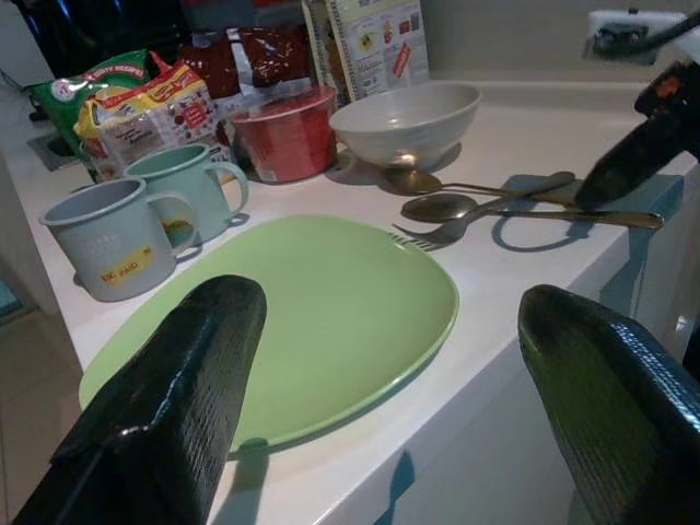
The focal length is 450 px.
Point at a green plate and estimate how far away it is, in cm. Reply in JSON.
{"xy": [363, 306], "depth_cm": 29.8}
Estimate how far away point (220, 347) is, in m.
0.076
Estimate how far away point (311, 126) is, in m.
0.487
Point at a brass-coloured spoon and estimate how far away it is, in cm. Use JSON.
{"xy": [441, 207], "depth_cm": 38.1}
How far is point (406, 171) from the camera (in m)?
0.441
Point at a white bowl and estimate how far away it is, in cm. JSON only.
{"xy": [429, 130], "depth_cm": 40.3}
